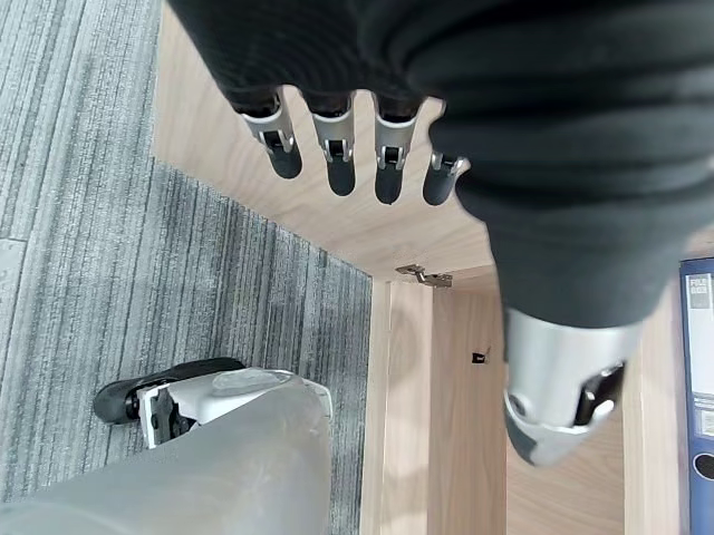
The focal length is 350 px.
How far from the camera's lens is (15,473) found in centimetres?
42.0

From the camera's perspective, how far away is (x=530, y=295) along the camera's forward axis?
0.217 ft

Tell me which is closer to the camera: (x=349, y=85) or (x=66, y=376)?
(x=349, y=85)

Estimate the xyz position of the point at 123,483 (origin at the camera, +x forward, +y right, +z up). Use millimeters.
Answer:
(111, -77, -63)

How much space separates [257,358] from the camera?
0.57m

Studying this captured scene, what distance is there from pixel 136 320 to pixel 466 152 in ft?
1.85

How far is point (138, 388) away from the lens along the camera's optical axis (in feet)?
1.49

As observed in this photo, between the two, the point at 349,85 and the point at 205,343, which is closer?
the point at 349,85

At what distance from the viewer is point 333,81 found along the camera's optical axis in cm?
7.5

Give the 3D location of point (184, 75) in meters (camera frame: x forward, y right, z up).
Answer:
(0.320, -0.164, 0.192)

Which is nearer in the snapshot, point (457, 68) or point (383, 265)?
point (457, 68)

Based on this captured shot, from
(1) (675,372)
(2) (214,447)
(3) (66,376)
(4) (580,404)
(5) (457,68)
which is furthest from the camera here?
(3) (66,376)

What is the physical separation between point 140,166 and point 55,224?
137mm

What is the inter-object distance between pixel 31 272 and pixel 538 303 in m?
0.60

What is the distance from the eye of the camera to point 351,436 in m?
0.64

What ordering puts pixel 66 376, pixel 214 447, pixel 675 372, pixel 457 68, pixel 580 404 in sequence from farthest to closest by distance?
pixel 66 376 → pixel 675 372 → pixel 214 447 → pixel 580 404 → pixel 457 68

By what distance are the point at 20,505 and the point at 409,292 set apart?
0.60 m

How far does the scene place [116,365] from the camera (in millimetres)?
484

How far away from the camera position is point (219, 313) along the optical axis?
0.55 m

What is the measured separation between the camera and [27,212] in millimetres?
454

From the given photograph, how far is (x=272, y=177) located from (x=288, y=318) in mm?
254

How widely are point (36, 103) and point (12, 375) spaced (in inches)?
14.32

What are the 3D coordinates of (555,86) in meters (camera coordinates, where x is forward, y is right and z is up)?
(0.048, 0.026, 0.027)
